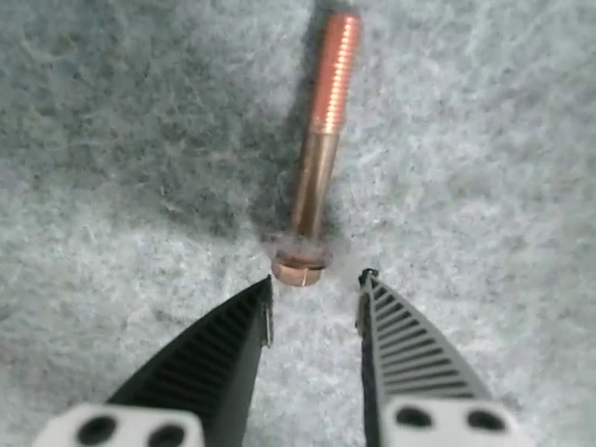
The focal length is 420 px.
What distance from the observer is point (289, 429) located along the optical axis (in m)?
0.176

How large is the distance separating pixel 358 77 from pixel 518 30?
1.61 inches

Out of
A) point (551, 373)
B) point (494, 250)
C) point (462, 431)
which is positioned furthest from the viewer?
point (551, 373)

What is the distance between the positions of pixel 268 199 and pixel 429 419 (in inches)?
3.04

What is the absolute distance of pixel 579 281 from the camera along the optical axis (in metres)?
0.137

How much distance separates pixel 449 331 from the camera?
0.486 ft

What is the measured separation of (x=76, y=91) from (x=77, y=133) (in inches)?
0.48

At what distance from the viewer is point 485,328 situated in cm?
14.7

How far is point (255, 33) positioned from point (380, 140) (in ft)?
0.145

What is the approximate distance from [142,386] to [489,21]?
4.58 inches

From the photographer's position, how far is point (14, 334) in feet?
0.528

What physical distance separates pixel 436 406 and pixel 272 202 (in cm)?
7.5

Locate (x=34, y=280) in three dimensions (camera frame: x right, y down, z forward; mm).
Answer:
(-93, 20, 149)

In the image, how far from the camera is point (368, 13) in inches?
4.18

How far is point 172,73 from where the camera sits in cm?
11.6

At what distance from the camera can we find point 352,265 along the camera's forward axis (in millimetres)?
138

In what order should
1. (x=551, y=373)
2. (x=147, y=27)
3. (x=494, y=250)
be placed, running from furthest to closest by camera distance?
1. (x=551, y=373)
2. (x=494, y=250)
3. (x=147, y=27)

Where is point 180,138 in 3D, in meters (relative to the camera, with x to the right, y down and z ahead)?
(-0.035, -0.025, 0.124)

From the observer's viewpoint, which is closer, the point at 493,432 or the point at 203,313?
the point at 493,432

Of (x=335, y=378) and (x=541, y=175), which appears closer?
(x=541, y=175)

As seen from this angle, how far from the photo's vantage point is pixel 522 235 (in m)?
0.130

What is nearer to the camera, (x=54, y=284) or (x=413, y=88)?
(x=413, y=88)

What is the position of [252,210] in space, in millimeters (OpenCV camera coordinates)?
(-15, -4, 132)
